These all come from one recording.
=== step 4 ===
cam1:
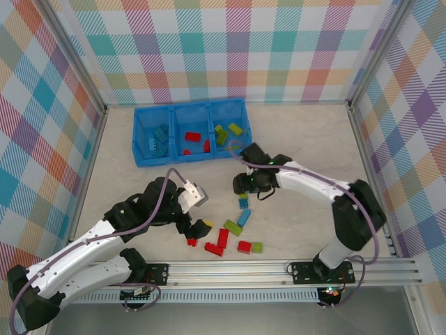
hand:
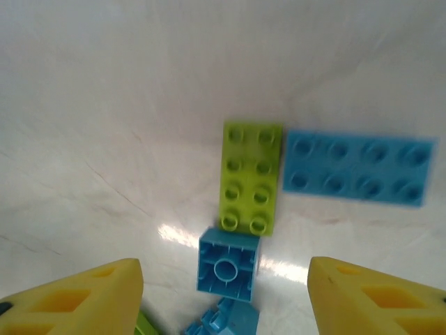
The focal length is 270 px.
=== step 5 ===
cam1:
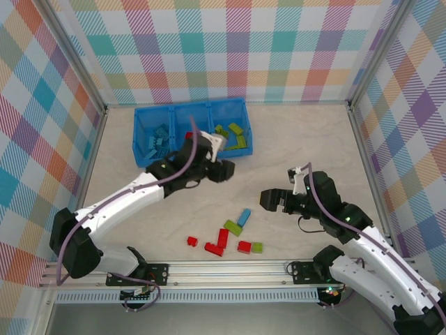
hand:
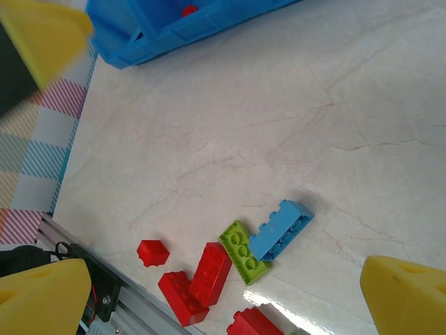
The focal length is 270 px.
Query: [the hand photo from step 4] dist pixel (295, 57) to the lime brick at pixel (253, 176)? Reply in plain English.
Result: 67 mm
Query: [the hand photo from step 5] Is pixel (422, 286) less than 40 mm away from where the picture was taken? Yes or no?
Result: No
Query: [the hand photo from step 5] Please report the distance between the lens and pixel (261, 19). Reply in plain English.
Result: Roughly 366 mm from the viewpoint.
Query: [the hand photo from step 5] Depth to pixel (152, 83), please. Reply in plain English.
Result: About 506 mm from the camera.
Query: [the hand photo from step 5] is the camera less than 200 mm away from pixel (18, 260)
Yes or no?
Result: No
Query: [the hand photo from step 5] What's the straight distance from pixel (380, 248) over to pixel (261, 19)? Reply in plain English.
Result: Roughly 311 mm in a straight line.
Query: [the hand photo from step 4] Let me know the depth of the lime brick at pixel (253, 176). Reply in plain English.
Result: The depth is 150 mm.
